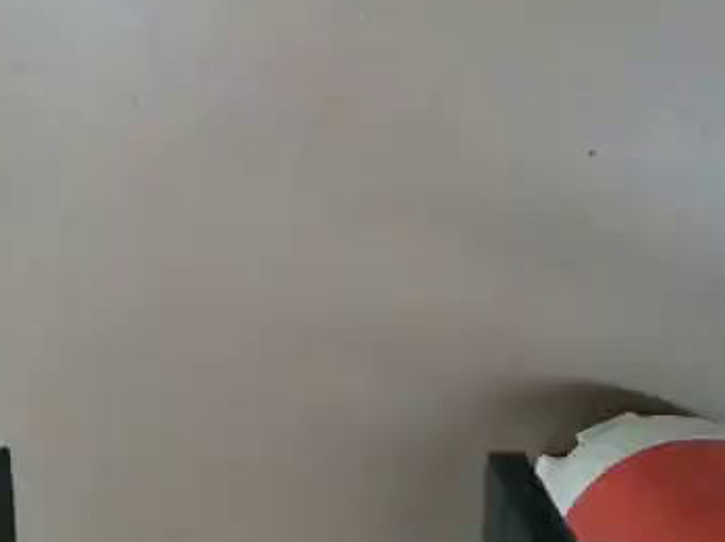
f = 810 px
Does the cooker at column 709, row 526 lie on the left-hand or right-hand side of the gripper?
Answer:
Right.
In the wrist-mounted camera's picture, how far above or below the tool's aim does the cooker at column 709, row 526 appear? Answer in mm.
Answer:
135 mm down.
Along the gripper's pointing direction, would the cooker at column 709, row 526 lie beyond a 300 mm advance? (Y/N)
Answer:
N.
